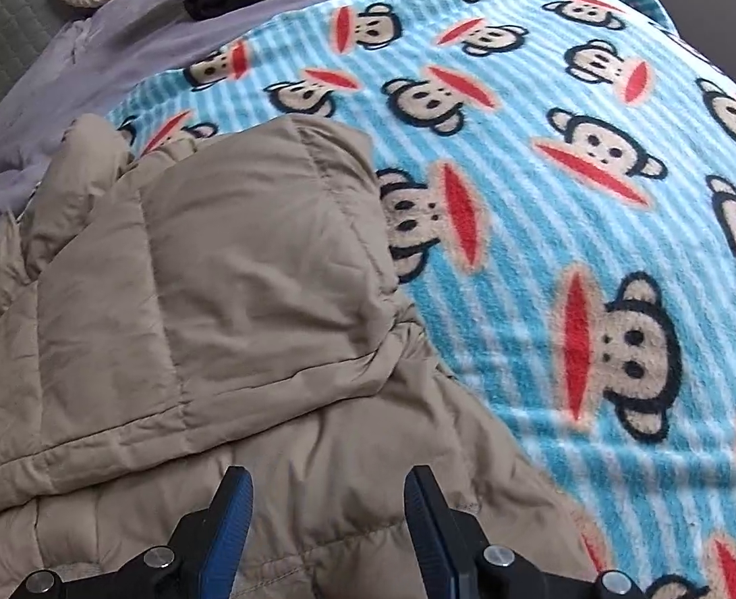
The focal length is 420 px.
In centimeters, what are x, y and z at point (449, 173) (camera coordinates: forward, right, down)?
(23.1, 4.7, -7.4)

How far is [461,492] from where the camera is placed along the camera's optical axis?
0.136m

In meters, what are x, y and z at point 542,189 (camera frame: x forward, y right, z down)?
(0.210, 0.096, -0.063)

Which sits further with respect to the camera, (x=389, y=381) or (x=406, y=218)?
(x=406, y=218)

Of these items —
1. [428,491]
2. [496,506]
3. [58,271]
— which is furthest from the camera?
[58,271]

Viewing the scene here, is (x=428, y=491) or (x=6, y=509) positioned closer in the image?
(x=428, y=491)

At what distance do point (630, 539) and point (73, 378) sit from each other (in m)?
0.272

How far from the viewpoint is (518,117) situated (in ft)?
0.784

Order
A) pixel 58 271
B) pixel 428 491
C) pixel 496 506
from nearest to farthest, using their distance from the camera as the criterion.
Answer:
1. pixel 428 491
2. pixel 496 506
3. pixel 58 271

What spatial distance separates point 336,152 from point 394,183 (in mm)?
44

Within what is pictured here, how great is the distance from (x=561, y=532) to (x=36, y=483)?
253mm

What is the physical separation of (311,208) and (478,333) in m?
0.096

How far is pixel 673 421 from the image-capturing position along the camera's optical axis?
0.469 feet

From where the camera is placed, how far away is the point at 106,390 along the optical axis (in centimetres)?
16.0

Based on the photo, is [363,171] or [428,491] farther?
[363,171]

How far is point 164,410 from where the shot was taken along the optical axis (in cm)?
15.3

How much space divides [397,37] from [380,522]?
0.372m

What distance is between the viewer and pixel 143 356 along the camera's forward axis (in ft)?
0.538

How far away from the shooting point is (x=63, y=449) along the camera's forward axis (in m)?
0.155

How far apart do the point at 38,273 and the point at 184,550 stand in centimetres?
28.1

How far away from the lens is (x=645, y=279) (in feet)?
0.571

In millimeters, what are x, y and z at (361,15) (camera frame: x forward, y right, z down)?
(340, 1, -283)

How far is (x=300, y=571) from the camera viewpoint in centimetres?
12.7
